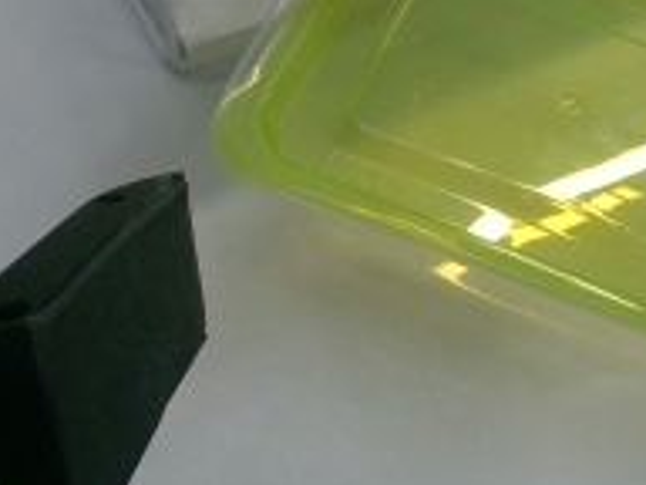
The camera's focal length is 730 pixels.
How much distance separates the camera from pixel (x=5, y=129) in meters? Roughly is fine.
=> 0.23 m
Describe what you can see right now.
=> A clear plastic container with a translucent yellow-green lid sits on a pale surface, with part of another clear object behind it and a dark gripper finger at the lower left.
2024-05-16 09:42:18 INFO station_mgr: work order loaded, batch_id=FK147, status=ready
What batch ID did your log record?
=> The batch ID in the log is FK147.
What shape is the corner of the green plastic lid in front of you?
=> The corner of the lid is rounded.
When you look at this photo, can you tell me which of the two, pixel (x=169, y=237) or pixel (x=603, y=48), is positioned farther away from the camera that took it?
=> Pixel (x=603, y=48)
